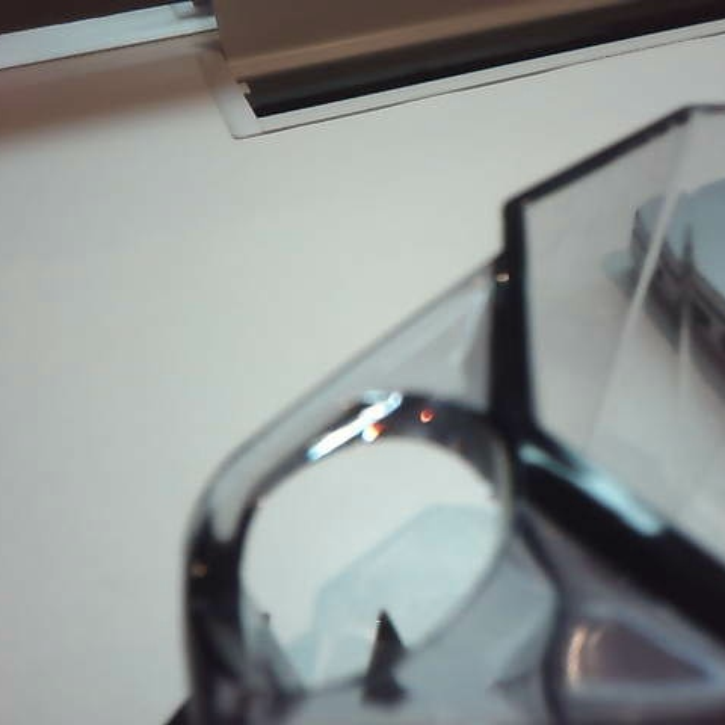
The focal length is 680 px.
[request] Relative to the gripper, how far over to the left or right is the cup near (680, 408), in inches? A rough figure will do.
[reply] About 3 in right, I think.
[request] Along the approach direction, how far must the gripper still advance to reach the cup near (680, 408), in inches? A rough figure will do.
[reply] About 4 in.
